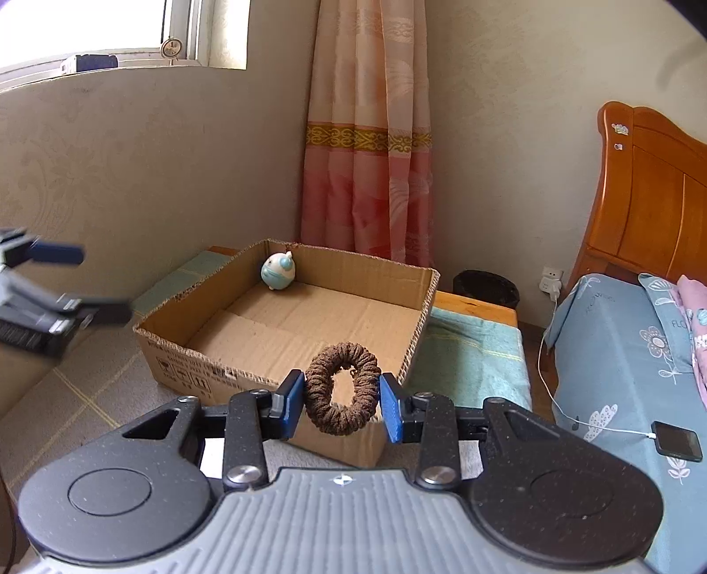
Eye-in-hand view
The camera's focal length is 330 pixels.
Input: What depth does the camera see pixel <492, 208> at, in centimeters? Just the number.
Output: 107.8
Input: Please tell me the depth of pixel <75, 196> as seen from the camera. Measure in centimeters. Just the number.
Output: 31.0
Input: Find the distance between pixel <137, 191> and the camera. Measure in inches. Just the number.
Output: 16.2
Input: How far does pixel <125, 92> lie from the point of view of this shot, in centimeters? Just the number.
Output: 31.9
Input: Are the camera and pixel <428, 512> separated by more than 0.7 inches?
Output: yes
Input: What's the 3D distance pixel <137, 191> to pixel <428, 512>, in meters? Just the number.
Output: 0.532
